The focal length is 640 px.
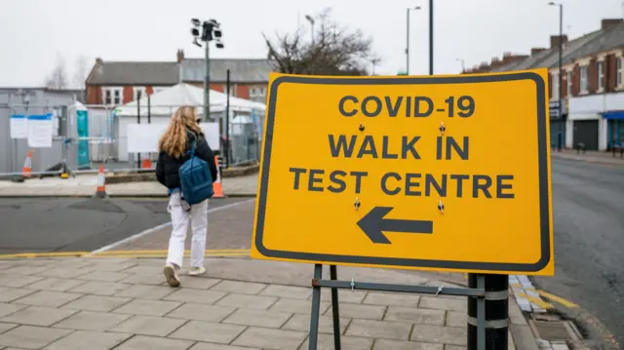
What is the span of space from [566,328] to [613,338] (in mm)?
375

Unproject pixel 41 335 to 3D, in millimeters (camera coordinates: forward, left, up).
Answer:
(4734, 2003, -1191)

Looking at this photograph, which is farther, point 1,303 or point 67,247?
point 67,247

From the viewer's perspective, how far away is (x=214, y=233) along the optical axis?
1008 centimetres

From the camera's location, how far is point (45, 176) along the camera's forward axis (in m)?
19.9

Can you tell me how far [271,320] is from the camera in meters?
5.20

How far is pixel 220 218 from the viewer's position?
38.6ft

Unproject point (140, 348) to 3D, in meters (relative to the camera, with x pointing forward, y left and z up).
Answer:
(4.47, 1.20, -1.21)

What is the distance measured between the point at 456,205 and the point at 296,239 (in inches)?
32.7

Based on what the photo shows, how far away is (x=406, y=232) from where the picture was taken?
3199mm

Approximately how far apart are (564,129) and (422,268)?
4840 centimetres

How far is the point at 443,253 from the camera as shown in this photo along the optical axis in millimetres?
3139

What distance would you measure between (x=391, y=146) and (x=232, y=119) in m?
21.6

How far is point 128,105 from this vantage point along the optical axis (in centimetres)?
2480

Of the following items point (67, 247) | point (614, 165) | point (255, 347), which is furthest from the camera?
point (614, 165)

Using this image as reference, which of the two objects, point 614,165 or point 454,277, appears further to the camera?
point 614,165

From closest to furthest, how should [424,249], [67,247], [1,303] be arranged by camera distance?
[424,249], [1,303], [67,247]

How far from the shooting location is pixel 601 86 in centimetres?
4000

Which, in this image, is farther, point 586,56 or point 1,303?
point 586,56

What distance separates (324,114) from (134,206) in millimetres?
10892

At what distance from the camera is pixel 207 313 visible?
5.38m

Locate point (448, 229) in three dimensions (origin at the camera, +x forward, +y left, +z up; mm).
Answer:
(3158, -672, -270)

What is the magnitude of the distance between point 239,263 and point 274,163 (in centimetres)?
420
